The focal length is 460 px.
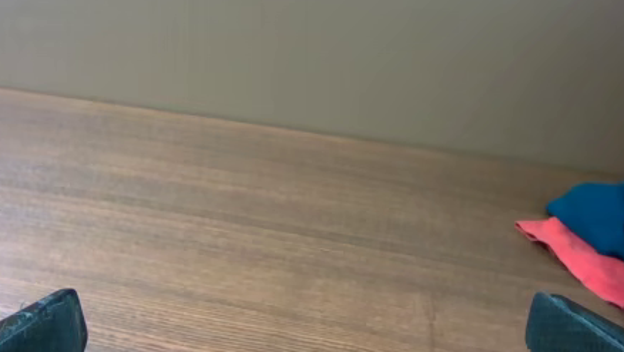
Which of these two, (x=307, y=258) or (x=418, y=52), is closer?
(x=307, y=258)

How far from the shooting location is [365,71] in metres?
0.57

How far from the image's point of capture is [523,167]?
1.968 feet

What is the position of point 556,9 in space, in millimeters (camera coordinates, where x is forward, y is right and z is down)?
(509, 278, -189)

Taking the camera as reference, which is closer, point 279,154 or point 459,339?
point 459,339

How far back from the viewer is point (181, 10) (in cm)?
56.4

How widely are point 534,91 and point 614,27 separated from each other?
0.11 meters

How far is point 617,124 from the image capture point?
57.1cm

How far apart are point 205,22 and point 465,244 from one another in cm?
39.9

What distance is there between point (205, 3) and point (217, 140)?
16.9 centimetres

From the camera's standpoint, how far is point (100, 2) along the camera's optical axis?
571 mm

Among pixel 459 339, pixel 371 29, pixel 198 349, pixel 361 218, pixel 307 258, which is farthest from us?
pixel 371 29

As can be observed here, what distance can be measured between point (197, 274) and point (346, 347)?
0.13 m

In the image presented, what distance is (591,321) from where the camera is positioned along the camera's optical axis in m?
0.08

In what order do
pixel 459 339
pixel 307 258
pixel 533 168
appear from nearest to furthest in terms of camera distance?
pixel 459 339
pixel 307 258
pixel 533 168

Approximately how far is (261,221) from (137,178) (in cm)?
14.7

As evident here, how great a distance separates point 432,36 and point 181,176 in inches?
13.06

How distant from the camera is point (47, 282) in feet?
1.15

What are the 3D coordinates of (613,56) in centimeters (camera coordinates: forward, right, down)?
(52.8, 35.5, -14.1)

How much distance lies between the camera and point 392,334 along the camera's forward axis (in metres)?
0.34

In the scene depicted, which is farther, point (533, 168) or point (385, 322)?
point (533, 168)

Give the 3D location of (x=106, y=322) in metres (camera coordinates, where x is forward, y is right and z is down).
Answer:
(0.324, -0.141, 0.100)

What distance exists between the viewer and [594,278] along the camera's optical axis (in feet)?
1.36
